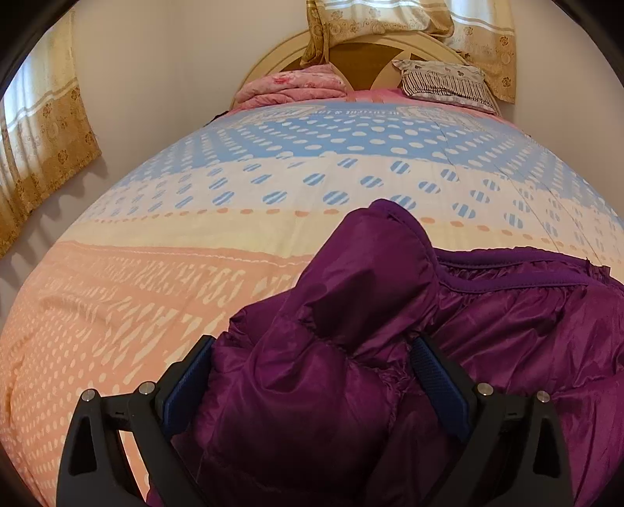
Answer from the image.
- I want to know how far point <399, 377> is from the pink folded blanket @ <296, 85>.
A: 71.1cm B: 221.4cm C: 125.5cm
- C: 125.5cm
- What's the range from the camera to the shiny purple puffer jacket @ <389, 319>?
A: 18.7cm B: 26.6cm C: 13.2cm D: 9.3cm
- D: 9.3cm
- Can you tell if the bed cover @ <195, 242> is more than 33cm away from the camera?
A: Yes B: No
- B: No
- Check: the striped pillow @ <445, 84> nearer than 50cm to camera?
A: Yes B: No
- B: No
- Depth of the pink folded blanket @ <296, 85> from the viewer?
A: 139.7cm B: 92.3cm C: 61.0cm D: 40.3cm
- B: 92.3cm
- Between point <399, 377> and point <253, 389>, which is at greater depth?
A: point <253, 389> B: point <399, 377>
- B: point <399, 377>
